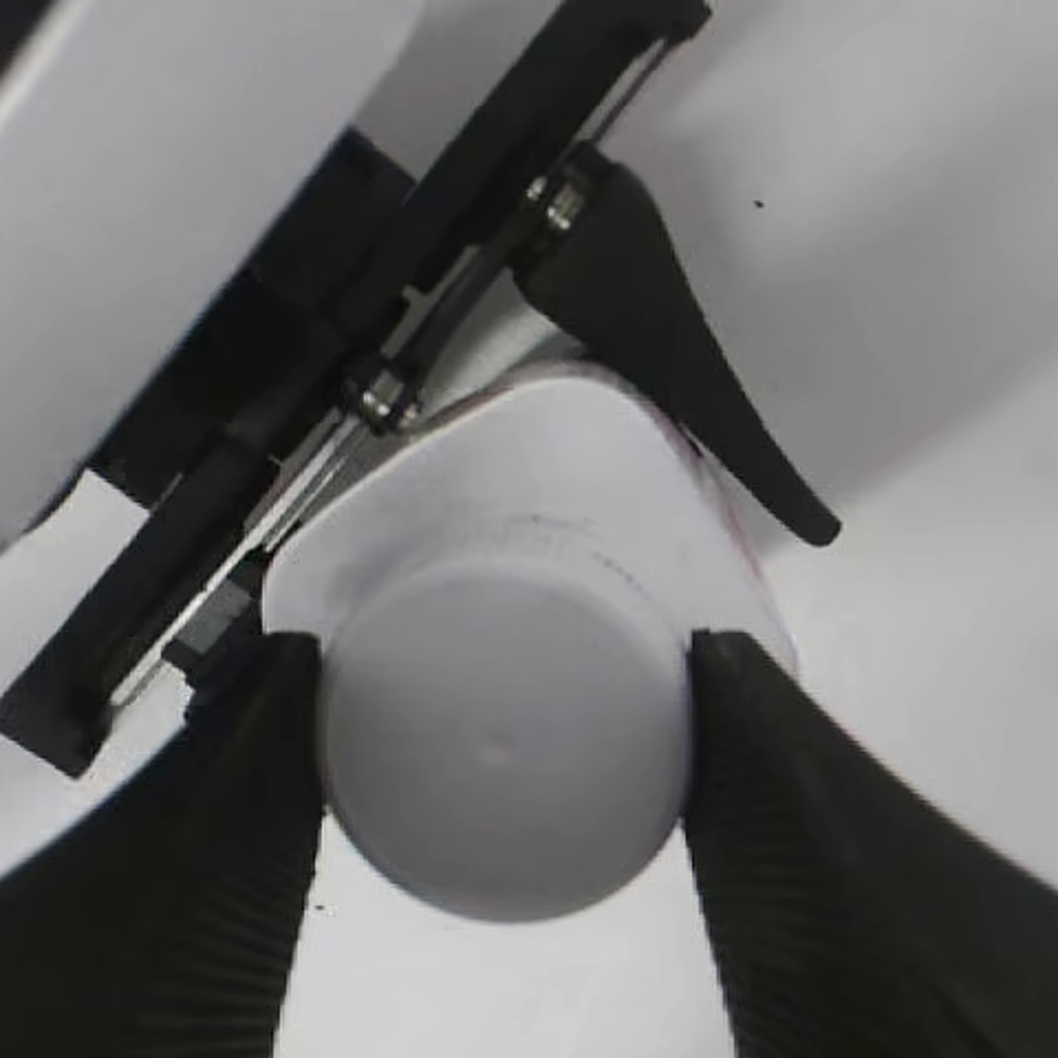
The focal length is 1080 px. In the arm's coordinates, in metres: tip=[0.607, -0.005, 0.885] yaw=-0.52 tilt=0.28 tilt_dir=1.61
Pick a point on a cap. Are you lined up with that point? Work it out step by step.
Cap: at (497, 761)
Spot straight below the gripper: (508, 714)
Gap right in the image ~ 0.001 m
Gap up in the image ~ 0.002 m
Image right, in the arm's axes = (cos(yaw), sin(yaw)) = (cos(-0.52), sin(-0.52)) = (0.868, -0.497)
Image up, in the arm's axes = (-sin(yaw), cos(yaw)) = (0.497, 0.868)
Move = gap right * image right + gap up * image up = 0.001 * (0.868, -0.497) + 0.002 * (0.497, 0.868) = (0.002, 0.001) m
Goal = tip + move = (0.607, -0.005) + (0.002, 0.001) = (0.609, -0.004) m
Distance to move = sqrt(0.002**2 + 0.001**2) = 0.002 m
Lined up (within 0.02 m)? 0.002 < 0.02, so yes
